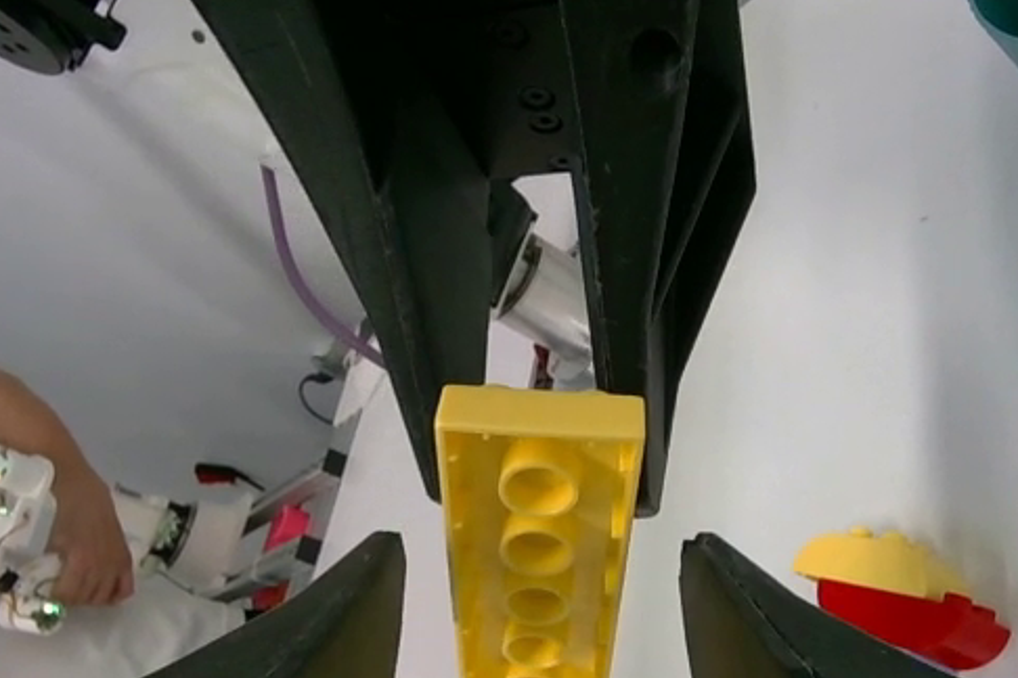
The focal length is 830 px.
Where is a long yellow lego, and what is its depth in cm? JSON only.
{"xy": [539, 467], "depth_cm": 12.2}
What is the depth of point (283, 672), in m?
0.084
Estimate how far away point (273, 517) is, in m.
1.069
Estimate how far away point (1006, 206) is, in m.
0.366
